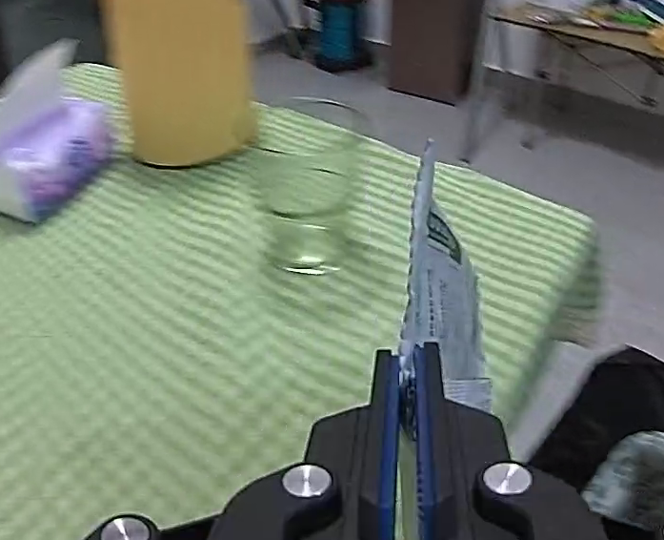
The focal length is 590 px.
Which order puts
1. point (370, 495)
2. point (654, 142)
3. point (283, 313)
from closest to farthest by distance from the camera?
point (370, 495), point (283, 313), point (654, 142)

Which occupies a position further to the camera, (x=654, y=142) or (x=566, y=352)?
(x=654, y=142)

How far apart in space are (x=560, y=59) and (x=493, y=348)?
2106 millimetres

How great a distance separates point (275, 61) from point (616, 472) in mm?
2683

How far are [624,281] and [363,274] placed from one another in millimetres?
1262

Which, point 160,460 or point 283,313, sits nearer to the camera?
point 160,460

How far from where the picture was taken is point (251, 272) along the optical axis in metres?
0.426

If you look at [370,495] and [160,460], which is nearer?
[370,495]

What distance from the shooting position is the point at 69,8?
6.634 ft

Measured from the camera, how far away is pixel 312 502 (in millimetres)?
80

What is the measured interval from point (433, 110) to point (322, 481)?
2314 millimetres

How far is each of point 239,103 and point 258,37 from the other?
97.78 inches

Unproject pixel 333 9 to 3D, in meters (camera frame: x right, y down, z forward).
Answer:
(-0.012, -1.184, 2.492)

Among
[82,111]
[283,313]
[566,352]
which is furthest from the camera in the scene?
[566,352]

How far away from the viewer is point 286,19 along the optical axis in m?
2.722

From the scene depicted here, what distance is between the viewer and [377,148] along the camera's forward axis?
0.556 meters

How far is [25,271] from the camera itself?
437mm

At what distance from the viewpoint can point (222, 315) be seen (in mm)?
394

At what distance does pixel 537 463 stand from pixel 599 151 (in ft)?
5.399

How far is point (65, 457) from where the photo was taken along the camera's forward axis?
30.6 cm

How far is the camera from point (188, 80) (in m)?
0.506

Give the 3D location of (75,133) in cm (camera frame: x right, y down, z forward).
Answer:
(-24.6, -12.3, 50.7)

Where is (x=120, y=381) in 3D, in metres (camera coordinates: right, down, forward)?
(-0.135, 0.071, 0.351)
